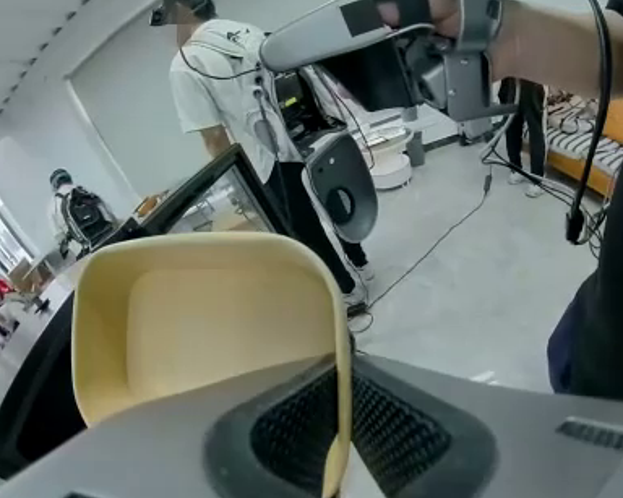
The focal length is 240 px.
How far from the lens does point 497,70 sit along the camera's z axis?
13.4 centimetres

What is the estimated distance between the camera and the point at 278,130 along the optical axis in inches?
29.08

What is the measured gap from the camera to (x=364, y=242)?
5.537ft

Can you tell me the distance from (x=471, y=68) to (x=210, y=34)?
2.916ft

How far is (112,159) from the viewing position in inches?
92.09

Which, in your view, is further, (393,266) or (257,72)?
(393,266)

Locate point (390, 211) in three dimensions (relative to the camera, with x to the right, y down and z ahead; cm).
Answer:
(61.2, -29.1, 182.2)

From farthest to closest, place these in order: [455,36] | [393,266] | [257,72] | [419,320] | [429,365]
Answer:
[393,266] → [419,320] → [429,365] → [257,72] → [455,36]

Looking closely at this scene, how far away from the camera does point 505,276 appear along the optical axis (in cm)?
104.8

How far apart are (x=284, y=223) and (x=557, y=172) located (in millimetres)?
2082

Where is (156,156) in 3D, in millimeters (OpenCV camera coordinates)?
(-1763, -1017, 2435)

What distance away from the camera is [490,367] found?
812 mm

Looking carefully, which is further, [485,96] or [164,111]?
[164,111]

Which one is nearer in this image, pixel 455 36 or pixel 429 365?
pixel 455 36

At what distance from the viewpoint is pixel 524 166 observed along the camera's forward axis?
1426 millimetres

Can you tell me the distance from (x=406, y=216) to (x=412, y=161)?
0.804 m

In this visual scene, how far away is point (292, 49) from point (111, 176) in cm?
330.8

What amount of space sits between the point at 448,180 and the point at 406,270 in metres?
1.019

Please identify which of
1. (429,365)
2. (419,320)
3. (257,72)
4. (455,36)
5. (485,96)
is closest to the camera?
(455,36)

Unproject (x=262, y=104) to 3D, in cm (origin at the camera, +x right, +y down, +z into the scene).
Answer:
(-16.3, -45.3, 69.7)

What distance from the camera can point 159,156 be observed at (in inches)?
96.21

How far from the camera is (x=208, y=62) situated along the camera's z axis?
63.2 centimetres

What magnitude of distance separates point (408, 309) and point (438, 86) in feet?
3.925
